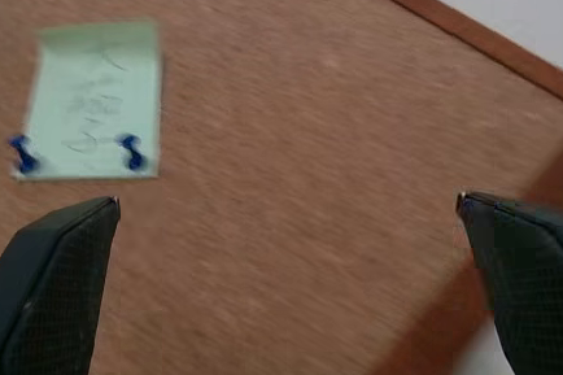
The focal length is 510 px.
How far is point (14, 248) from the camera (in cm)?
7.5
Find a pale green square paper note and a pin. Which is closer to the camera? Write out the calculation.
Pale green square paper note: at (96, 90), depth ≈ 20.6 cm
Pin: at (30, 164), depth ≈ 17.8 cm
Compare the depths: 17.8 < 20.6
Answer: pin
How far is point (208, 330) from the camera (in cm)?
15.0
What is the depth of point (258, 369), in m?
0.144
